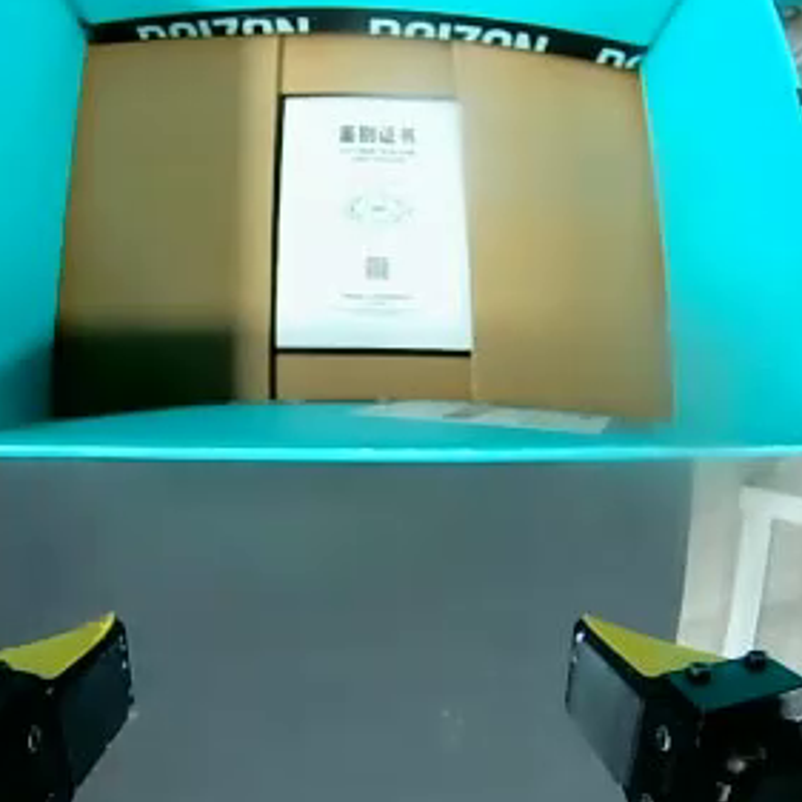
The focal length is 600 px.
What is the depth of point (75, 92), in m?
0.330
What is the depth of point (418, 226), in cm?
34.8
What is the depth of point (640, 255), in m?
0.348
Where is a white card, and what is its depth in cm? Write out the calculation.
Position in the image: (372, 224)
Endpoints: (278, 225), (466, 225)
Span in pixels = 466 - 278 = 188 px
True span ≈ 11.3 cm
Depth = focal length · true span / span in pixels = 600 · 11.3 / 188 = 36.1 cm
